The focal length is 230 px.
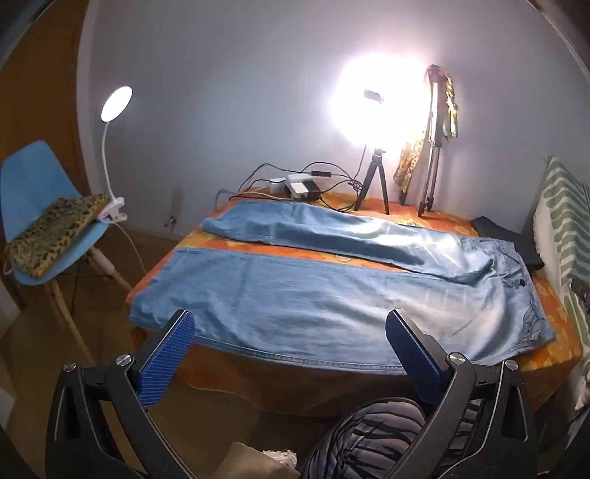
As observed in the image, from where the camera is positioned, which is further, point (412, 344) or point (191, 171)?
point (191, 171)

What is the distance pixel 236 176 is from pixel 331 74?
51.6 centimetres

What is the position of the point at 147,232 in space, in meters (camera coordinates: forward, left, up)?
(1.196, 0.876, 0.080)

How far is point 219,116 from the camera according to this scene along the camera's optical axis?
73.0 cm

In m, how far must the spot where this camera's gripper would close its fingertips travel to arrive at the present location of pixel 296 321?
0.209

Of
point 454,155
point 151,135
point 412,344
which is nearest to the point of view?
point 412,344

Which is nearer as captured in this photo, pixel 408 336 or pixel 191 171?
pixel 408 336

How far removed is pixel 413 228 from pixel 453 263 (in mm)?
177

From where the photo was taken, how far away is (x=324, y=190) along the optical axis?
743 mm

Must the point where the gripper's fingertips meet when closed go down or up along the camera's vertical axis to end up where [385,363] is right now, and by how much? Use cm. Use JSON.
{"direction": "down", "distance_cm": 12.5}

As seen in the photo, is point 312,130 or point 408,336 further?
point 312,130

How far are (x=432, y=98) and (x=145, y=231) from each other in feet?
5.080

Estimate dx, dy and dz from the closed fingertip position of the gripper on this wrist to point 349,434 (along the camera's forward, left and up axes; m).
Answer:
(0.077, -0.075, -0.206)

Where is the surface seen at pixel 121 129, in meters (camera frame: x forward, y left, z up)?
(0.862, 0.929, 0.636)

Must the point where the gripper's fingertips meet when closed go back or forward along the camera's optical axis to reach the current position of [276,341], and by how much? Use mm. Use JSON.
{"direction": "forward", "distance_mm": 165}

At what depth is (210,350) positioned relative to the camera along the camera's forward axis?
0.988 ft

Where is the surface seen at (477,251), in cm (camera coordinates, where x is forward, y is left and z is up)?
(45.2, -49.2, -1.6)

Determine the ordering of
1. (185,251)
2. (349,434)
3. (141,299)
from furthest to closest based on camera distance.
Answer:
(185,251), (141,299), (349,434)

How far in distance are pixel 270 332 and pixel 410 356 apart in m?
0.254

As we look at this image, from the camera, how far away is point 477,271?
365 mm

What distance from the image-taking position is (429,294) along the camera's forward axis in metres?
0.358

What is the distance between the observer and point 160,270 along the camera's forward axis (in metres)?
0.429

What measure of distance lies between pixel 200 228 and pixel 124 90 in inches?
16.91

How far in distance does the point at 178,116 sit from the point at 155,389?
1.015m

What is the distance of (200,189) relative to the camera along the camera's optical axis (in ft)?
3.051

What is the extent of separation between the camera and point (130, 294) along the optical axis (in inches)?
14.47

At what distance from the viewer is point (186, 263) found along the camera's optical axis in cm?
44.3
